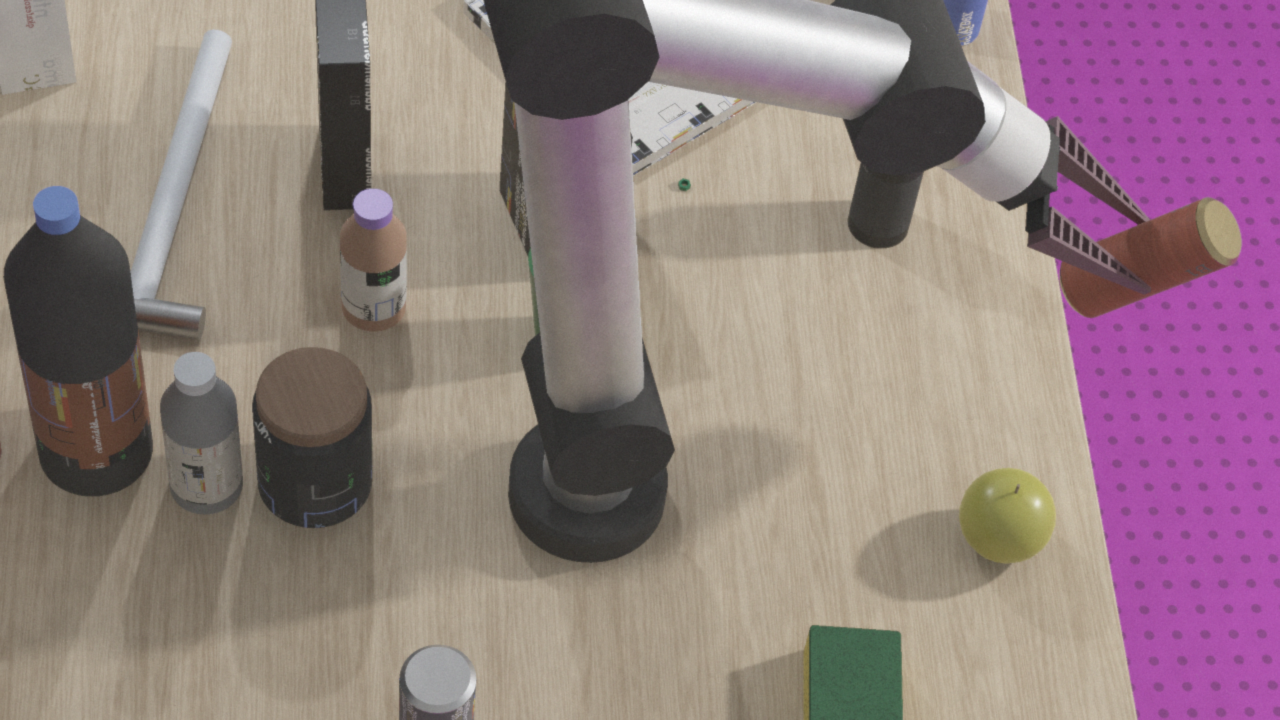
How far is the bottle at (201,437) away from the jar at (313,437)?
0.3 ft.
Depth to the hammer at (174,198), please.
7.2 ft.
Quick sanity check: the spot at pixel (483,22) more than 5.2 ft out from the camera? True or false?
True.
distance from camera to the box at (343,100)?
7.0 ft.
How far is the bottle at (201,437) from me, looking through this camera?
6.5 ft.
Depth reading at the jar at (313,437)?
6.4 ft.
